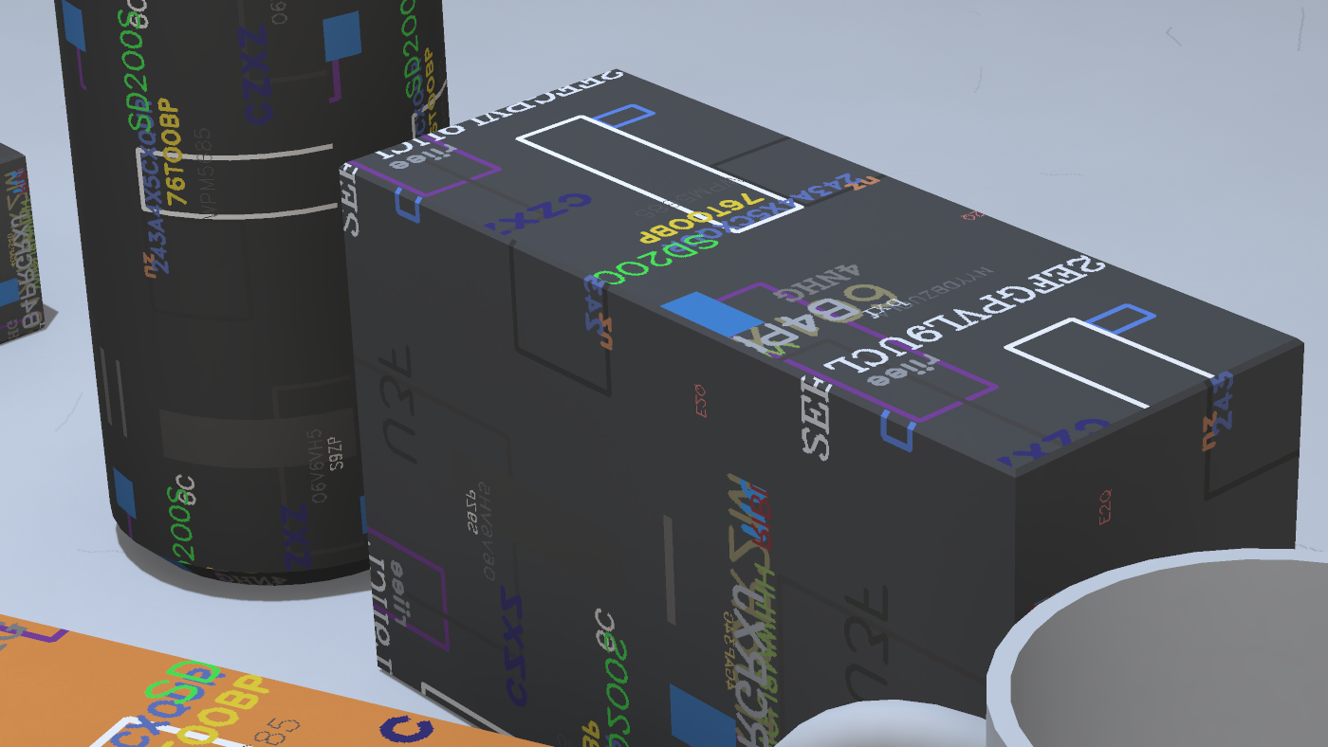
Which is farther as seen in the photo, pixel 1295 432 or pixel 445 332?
pixel 445 332

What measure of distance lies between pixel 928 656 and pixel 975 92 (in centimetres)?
36.8

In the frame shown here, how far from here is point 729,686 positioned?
0.577 meters

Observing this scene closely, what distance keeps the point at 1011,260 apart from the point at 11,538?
22.4cm

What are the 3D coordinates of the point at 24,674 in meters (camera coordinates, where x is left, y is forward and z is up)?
(0.103, 0.610, -0.049)

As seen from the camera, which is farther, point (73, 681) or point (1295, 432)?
point (73, 681)

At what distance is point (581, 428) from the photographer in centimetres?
58.6

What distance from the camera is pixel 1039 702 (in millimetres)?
490

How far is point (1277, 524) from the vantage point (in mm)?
554

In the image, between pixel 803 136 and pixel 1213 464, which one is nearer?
pixel 1213 464

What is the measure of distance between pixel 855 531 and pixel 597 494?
60 millimetres

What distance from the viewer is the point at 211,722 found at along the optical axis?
595 mm

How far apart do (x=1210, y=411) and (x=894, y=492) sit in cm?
4.7

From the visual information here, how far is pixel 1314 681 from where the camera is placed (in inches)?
19.92

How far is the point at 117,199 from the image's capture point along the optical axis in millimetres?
654

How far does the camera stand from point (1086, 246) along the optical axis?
80.7 centimetres

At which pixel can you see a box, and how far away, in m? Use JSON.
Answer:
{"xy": [757, 424], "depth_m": 0.550}

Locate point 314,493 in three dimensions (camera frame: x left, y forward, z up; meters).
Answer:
(0.062, 0.671, -0.021)
